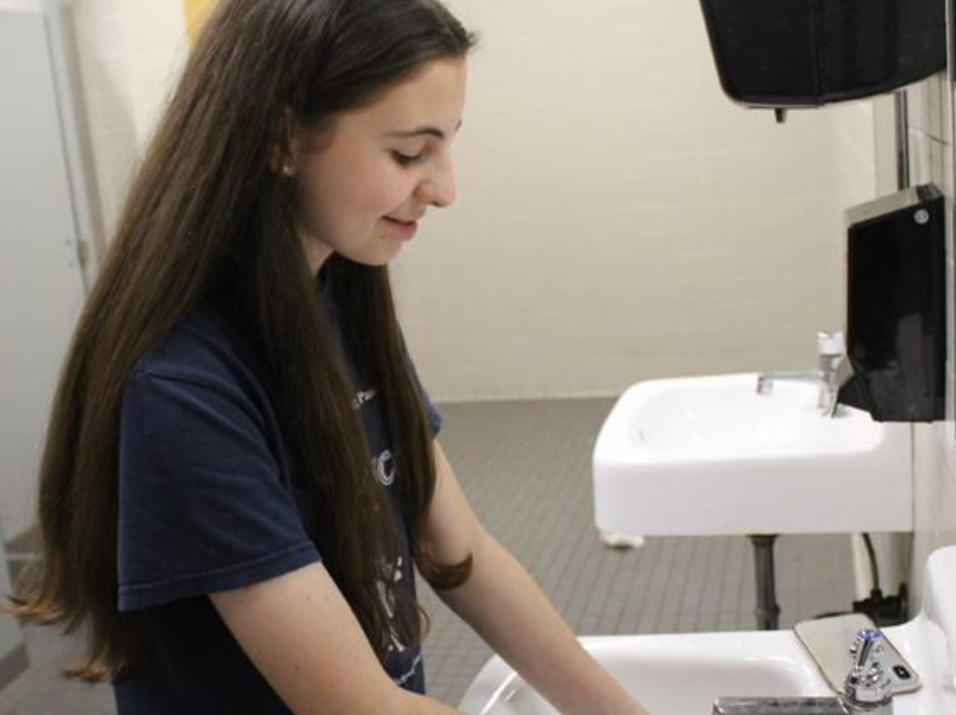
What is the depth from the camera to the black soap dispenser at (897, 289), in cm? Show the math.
Opposite edges: (891, 194), (891, 422)
Physical span across the line of sight: about 22.2 cm
Span in pixels = 422 - 194 = 228 px
Focal length: about 1250 px
Distance from the camera = focal length * physical span / span in pixels = 1250 * 22.2 / 228 = 121.7 cm
